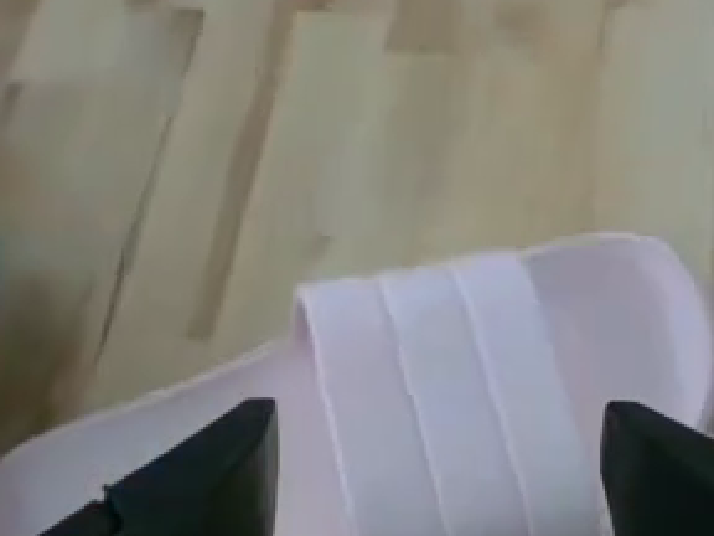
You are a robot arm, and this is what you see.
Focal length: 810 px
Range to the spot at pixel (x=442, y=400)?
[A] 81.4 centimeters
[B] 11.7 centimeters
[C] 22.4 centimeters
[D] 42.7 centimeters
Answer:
C
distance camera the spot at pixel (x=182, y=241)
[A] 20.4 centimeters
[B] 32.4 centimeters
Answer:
B
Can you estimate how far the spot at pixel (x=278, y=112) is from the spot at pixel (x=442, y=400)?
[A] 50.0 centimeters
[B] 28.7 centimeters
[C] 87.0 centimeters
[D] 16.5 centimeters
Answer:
D
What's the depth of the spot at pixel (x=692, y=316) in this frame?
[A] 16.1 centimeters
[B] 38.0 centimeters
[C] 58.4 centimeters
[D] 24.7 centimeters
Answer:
D
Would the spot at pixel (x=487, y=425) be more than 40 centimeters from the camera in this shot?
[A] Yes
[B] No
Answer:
B
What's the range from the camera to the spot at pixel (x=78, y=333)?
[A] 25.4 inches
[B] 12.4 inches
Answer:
B
